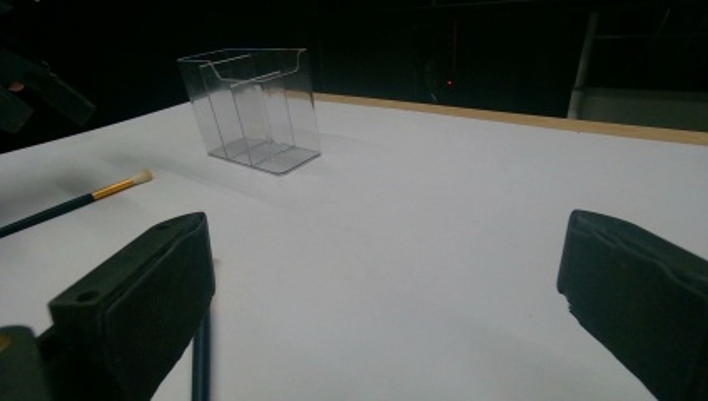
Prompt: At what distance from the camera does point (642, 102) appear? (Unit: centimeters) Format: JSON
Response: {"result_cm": 137.8}

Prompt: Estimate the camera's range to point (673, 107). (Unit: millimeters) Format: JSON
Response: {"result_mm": 1323}

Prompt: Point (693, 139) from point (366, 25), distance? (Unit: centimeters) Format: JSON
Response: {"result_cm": 140.5}

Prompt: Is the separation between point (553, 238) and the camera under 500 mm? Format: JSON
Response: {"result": true}

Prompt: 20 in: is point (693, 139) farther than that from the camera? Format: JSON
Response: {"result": false}

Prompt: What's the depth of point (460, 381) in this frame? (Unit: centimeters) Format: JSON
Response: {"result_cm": 14.7}

